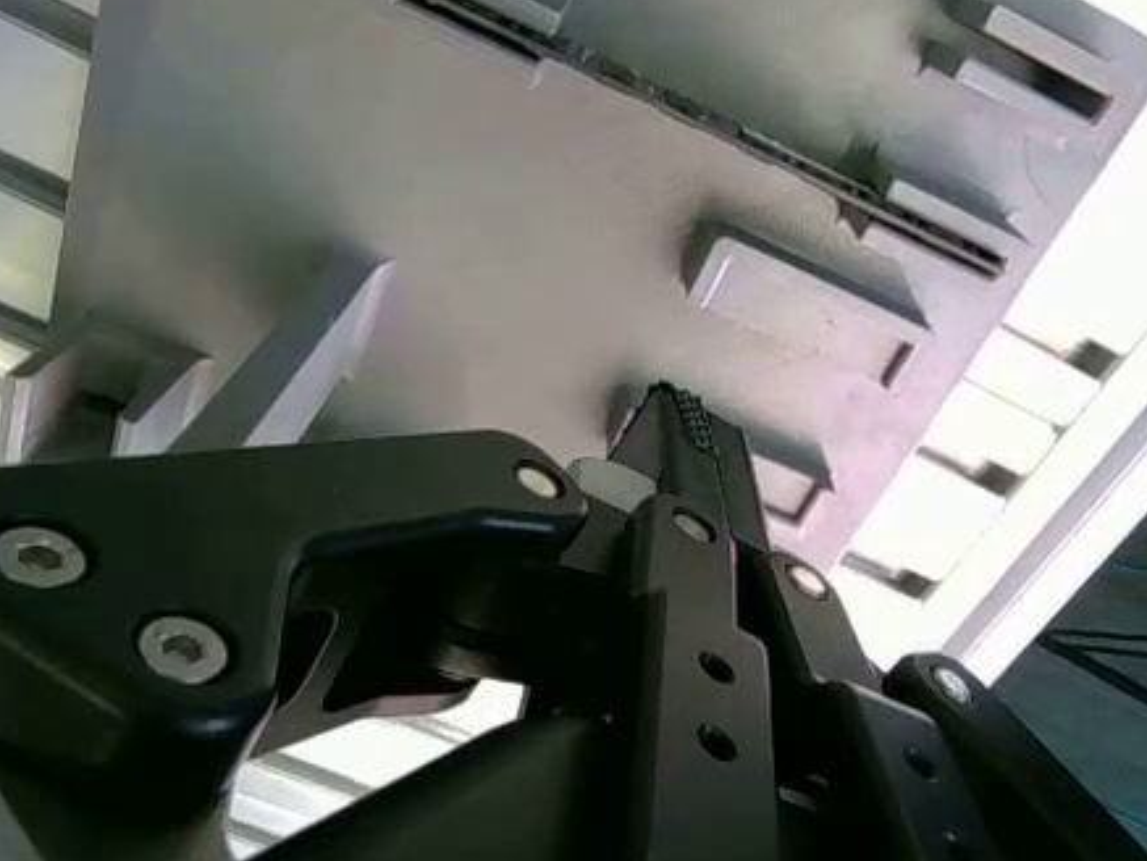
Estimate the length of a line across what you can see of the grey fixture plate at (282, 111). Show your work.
True span ≈ 21.9 cm
Opposite edges: (99, 41), (1025, 275)
Span in pixels = √((1025 - 99)² + (275 - 41)²) = 955 px
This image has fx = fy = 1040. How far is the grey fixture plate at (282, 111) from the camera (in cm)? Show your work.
Depth = focal length × true span / span in pixels = 1040 × 21.9 / 955 = 23.8 cm
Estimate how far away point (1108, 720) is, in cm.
140.3
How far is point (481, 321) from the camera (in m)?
0.259
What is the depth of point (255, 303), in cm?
25.9
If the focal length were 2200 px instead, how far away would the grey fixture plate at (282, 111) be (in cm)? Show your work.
Depth = focal length × true span / span in pixels = 2200 × 21.9 / 955 = 50.5 cm
